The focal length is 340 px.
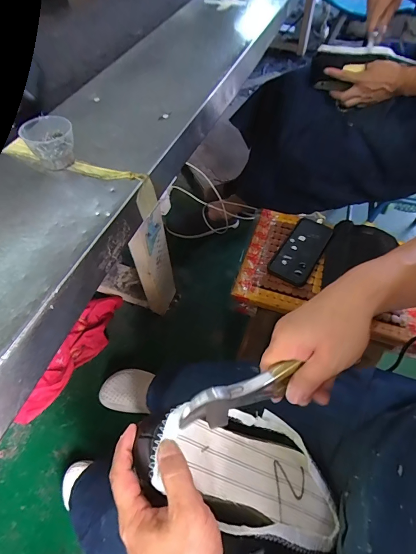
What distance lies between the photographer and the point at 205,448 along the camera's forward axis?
1.095 feet

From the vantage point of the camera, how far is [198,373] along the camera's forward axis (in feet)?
1.66

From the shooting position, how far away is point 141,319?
1.12 m

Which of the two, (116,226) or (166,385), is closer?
(116,226)

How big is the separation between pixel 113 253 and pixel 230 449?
263 mm

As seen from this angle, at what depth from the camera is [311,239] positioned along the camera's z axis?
69.8 centimetres

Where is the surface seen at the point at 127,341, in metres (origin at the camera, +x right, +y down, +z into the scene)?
(-0.256, 0.205, 1.100)

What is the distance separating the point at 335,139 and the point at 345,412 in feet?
2.27

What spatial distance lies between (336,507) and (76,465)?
67.9cm

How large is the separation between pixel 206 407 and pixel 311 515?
191mm

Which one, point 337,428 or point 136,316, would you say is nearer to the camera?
point 337,428

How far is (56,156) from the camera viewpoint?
0.45m

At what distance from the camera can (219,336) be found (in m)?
1.14

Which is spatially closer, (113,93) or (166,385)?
(166,385)

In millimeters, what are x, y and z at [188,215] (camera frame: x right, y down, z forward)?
(-79, -253, 1375)

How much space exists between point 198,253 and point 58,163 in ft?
2.70

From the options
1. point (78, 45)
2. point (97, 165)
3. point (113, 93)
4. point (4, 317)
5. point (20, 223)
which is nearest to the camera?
point (4, 317)

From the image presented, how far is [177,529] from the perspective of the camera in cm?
26.3

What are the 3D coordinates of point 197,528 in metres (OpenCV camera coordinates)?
(-0.007, 0.190, 0.263)

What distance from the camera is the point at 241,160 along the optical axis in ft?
4.78

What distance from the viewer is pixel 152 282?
956 mm

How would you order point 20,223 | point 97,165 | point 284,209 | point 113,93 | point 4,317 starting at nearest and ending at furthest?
point 4,317, point 20,223, point 97,165, point 113,93, point 284,209

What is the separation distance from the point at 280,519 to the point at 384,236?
22.23 inches
